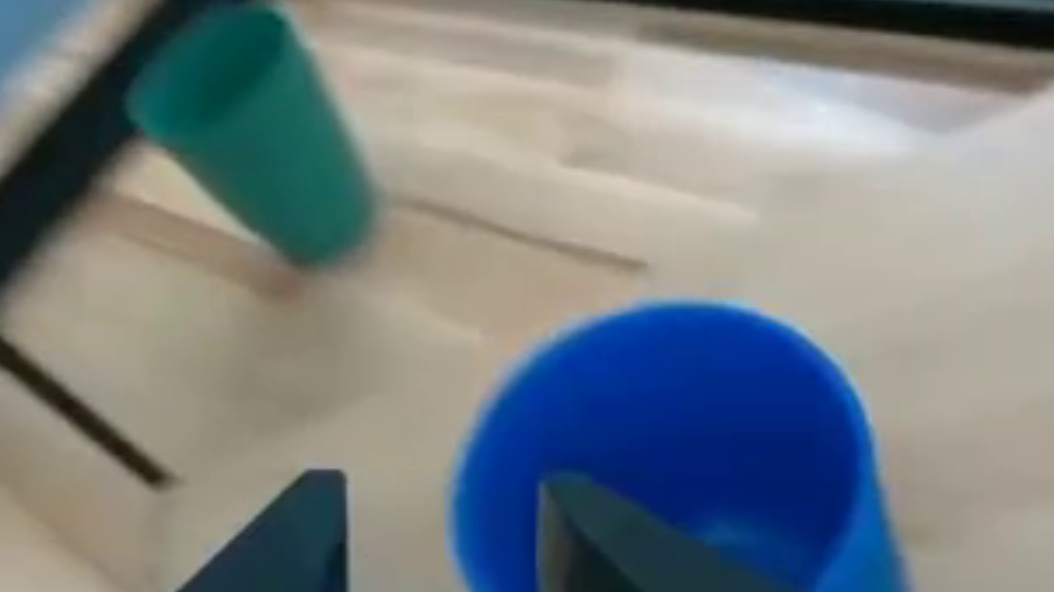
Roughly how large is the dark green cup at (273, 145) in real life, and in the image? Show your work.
Real span ≈ 12.4 cm
Edge pixels: (180, 34), (357, 246)
Span in the image = √((357 − 180)² + (246 − 34)²) = 276 px
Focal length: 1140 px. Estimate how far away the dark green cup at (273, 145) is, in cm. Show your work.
Distance from the camera = focal length × real span ÷ span in the image = 1140 × 12.4 ÷ 276 = 51.2 cm
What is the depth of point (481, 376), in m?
0.391
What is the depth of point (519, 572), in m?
0.246
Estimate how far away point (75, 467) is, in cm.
53.3
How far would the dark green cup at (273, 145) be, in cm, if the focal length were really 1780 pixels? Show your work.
Distance from the camera = focal length × real span ÷ span in the image = 1780 × 12.4 ÷ 276 = 80.0 cm
